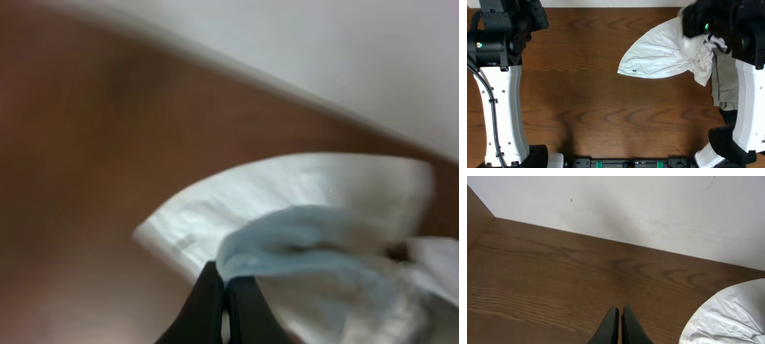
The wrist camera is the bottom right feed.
I'd like the distance from the camera to pixel (x=601, y=217). Answer in centimetres. Number only.
52.4
Is distance camera to the white wall near (x=654, y=208) smaller than 30 cm? Write 1 for yes and 0 for no.
0
Depth estimate for the T-shirt near (x=732, y=315), please. Answer in centimetres. Number only.
51.3
